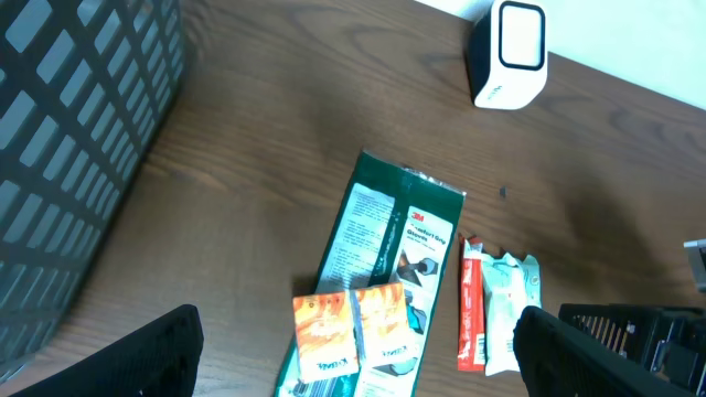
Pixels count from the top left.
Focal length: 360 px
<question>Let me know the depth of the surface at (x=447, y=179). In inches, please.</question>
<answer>about 18.0 in</answer>
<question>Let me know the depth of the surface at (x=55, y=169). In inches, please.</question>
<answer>about 8.3 in</answer>
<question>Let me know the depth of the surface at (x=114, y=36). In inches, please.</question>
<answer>about 8.6 in</answer>
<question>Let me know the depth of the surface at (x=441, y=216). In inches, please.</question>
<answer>about 17.0 in</answer>
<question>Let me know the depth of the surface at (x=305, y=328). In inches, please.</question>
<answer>about 13.0 in</answer>
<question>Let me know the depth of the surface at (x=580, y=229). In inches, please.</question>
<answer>about 19.4 in</answer>
